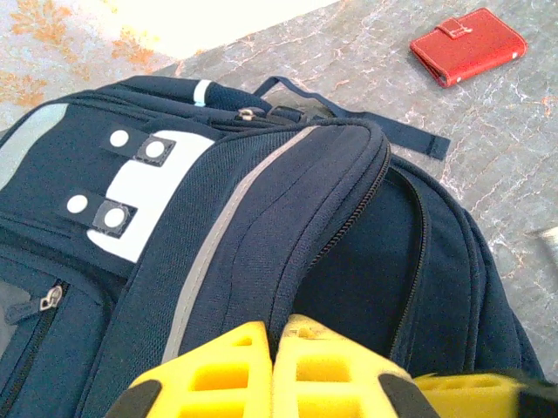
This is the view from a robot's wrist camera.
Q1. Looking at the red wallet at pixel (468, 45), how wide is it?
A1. My estimate is 4 in.

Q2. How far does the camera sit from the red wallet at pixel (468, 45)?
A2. 15 in.

